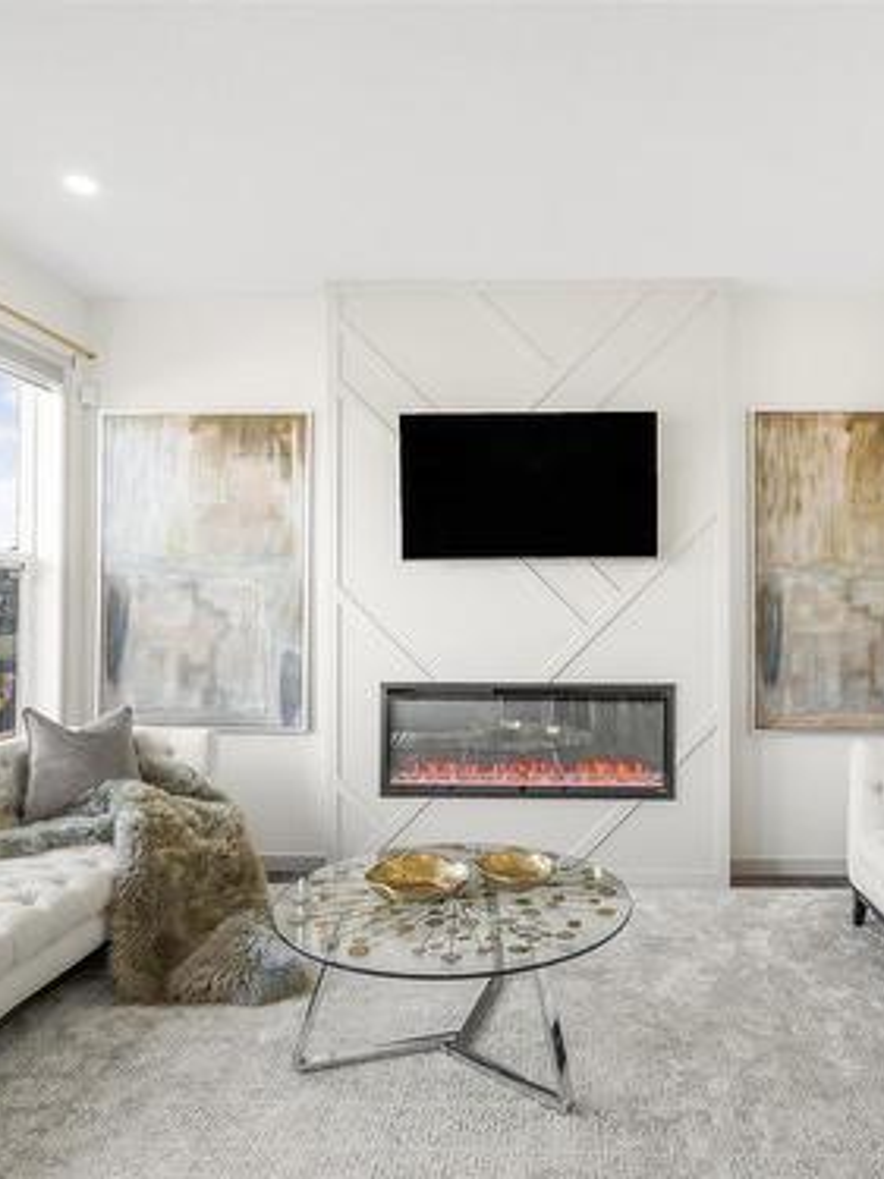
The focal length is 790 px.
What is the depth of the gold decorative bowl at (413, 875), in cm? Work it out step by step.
Edges: (365, 875), (473, 875)
Actual size ~ 31.4 cm
Size in pixels = 473 - 365 = 108 px
Depth = focal length * actual size / size in pixels = 790 * 31.4 / 108 = 229.7 cm
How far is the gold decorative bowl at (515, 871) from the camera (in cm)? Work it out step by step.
Edges: (476, 867), (557, 867)
Actual size ~ 23.6 cm
Size in pixels = 557 - 476 = 81 px
Depth = focal length * actual size / size in pixels = 790 * 23.6 / 81 = 230.2 cm
